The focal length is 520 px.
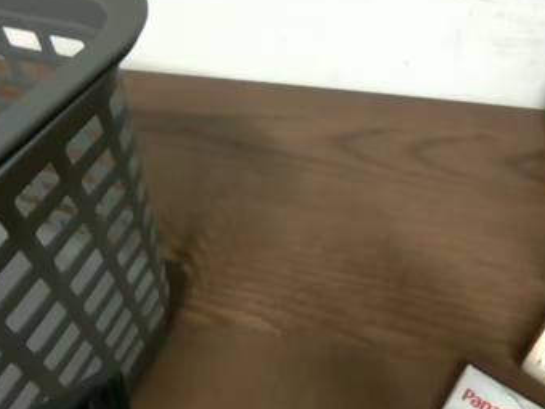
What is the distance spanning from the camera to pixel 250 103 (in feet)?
2.143

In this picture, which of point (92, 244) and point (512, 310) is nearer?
point (92, 244)

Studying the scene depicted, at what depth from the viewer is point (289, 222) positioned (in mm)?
521

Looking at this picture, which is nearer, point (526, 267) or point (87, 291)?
point (87, 291)

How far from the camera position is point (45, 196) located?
258mm

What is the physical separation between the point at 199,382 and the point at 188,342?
3.8 cm

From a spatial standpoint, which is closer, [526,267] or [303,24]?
[526,267]

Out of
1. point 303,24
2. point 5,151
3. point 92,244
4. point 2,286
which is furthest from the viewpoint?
point 303,24

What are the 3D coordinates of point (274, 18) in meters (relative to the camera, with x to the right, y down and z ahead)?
(0.005, -0.217, 0.615)

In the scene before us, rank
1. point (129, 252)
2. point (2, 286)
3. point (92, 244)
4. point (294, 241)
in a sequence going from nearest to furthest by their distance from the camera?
point (2, 286) < point (92, 244) < point (129, 252) < point (294, 241)

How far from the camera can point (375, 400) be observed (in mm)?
393

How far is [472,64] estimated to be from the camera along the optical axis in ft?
1.908

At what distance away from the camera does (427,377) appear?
0.399 meters

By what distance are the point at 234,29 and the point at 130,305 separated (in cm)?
39.8

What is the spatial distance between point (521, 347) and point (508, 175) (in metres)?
0.201

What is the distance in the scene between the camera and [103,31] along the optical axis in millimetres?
255

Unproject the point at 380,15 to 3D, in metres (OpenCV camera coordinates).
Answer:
(0.121, -0.211, 0.573)

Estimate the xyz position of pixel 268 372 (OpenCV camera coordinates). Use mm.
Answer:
(-2, 135, 420)

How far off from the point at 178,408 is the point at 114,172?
0.203 meters

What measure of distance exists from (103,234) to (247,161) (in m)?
0.289

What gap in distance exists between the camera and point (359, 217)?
514 millimetres

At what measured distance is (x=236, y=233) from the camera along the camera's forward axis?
51.8cm

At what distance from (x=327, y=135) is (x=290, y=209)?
0.383 feet
